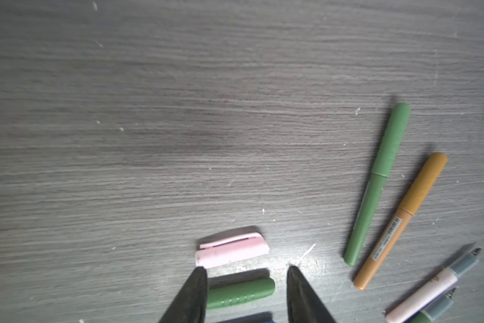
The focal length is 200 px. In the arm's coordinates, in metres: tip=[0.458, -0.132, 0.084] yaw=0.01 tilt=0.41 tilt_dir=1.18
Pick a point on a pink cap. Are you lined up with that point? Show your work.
Pink cap: pixel (231, 250)
Where the gripper would land: (228, 225)
Gap right in the image ≈ 0.002 m
Gap up in the image ≈ -0.015 m
Image right, in the arm's axes = (cos(yaw), sin(yaw)) = (cos(0.01), sin(0.01)) = (1.000, 0.010)
Image up, in the arm's axes = (-sin(yaw), cos(yaw)) = (-0.010, 1.000)
Move = gap right × image right + gap up × image up = 0.002 × (1.000, 0.010) + (-0.015) × (-0.010, 1.000) = (0.002, -0.015) m
Target = tip + move = (0.458, -0.132) + (0.002, -0.015) = (0.460, -0.147) m
Length of the move = √(0.002² + (-0.015)²) = 0.015 m
Lined up (within 0.02 m)? 0.015 < 0.02, so yes
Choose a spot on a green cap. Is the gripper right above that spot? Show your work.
Green cap: pixel (240, 293)
Where the gripper would land: (228, 225)
Gap right in the image ≈ 0.009 m
Gap up in the image ≈ -0.052 m
Image right, in the arm's axes = (cos(yaw), sin(yaw)) = (cos(0.01), sin(0.01)) = (1.000, 0.010)
Image up, in the arm's axes = (-sin(yaw), cos(yaw)) = (-0.010, 1.000)
Move = gap right × image right + gap up × image up = 0.009 × (1.000, 0.010) + (-0.052) × (-0.010, 1.000) = (0.010, -0.052) m
Target = tip + move = (0.458, -0.132) + (0.010, -0.052) = (0.468, -0.184) m
Length of the move = √(0.010² + (-0.052)²) = 0.053 m
Lined up (within 0.02 m)? 0.053 ≥ 0.02, so no
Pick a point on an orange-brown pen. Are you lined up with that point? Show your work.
Orange-brown pen: pixel (401, 221)
Where the gripper would land: (228, 225)
Gap right in the image ≈ 0.157 m
Gap up in the image ≈ -0.003 m
Image right, in the arm's axes = (cos(yaw), sin(yaw)) = (cos(0.01), sin(0.01)) = (1.000, 0.010)
Image up, in the arm's axes = (-sin(yaw), cos(yaw)) = (-0.010, 1.000)
Move = gap right × image right + gap up × image up = 0.157 × (1.000, 0.010) + (-0.003) × (-0.010, 1.000) = (0.157, -0.001) m
Target = tip + move = (0.458, -0.132) + (0.157, -0.001) = (0.615, -0.133) m
Length of the move = √(0.157² + (-0.001)²) = 0.157 m
Lined up (within 0.02 m)? 0.157 ≥ 0.02, so no
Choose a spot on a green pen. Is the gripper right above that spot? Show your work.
Green pen: pixel (376, 184)
Where the gripper would land: (228, 225)
Gap right in the image ≈ 0.127 m
Gap up in the image ≈ 0.030 m
Image right, in the arm's axes = (cos(yaw), sin(yaw)) = (cos(0.01), sin(0.01)) = (1.000, 0.010)
Image up, in the arm's axes = (-sin(yaw), cos(yaw)) = (-0.010, 1.000)
Move = gap right × image right + gap up × image up = 0.127 × (1.000, 0.010) + 0.030 × (-0.010, 1.000) = (0.127, 0.031) m
Target = tip + move = (0.458, -0.132) + (0.127, 0.031) = (0.585, -0.101) m
Length of the move = √(0.127² + 0.031²) = 0.131 m
Lined up (within 0.02 m)? 0.131 ≥ 0.02, so no
